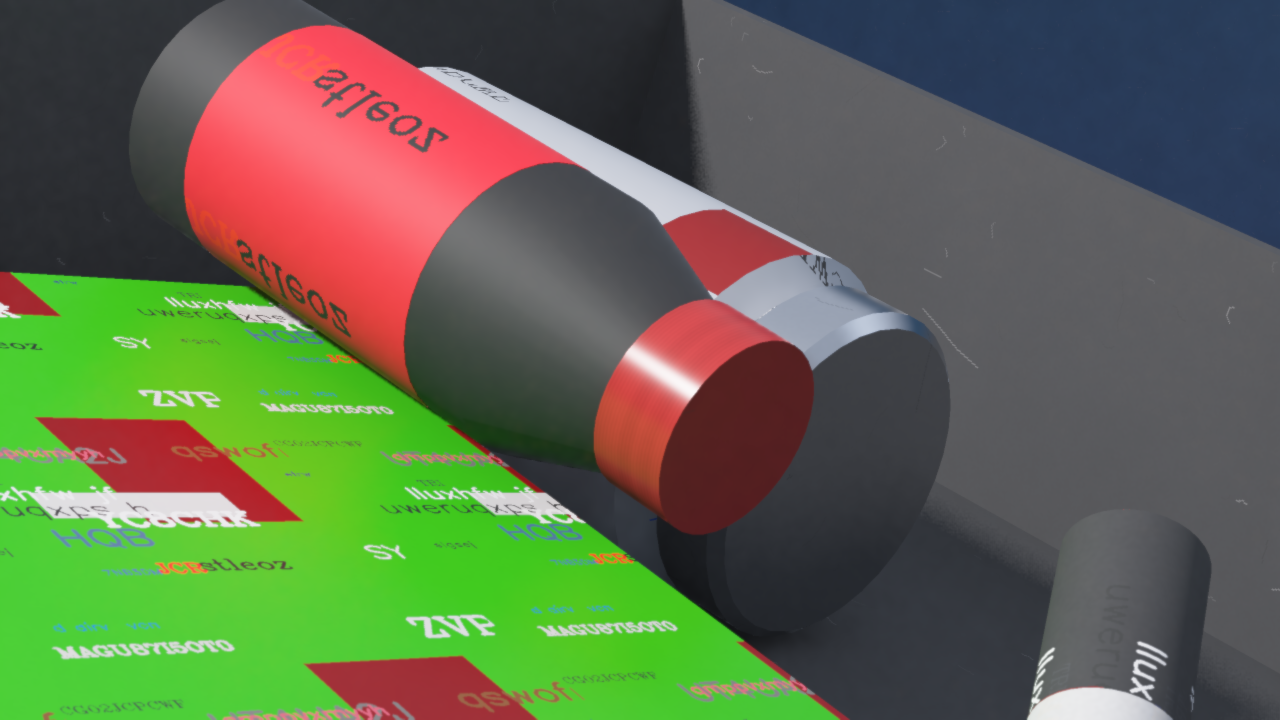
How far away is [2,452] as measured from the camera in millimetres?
339

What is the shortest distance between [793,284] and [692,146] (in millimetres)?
172

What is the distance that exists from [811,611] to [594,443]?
0.09 m

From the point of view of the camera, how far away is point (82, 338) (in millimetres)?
387

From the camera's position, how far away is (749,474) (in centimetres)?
38.3

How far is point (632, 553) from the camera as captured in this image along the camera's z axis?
0.44m

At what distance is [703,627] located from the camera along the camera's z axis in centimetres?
35.3

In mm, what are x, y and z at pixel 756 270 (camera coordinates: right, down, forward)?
(18, -14, 434)

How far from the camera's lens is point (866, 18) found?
4.35 m

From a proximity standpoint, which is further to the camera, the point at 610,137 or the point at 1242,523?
the point at 610,137

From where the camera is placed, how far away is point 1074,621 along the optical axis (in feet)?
1.04

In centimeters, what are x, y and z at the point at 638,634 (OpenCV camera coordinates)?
(0.0, 3.4, 34.4)

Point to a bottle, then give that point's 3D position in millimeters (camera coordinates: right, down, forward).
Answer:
(464, 261), at (-25, -14, 383)

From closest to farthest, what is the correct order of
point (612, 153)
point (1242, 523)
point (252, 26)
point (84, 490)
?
point (84, 490) < point (252, 26) < point (612, 153) < point (1242, 523)

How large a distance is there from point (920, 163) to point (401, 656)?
273mm

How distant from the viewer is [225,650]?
304 millimetres

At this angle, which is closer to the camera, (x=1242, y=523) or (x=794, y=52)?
(x=1242, y=523)
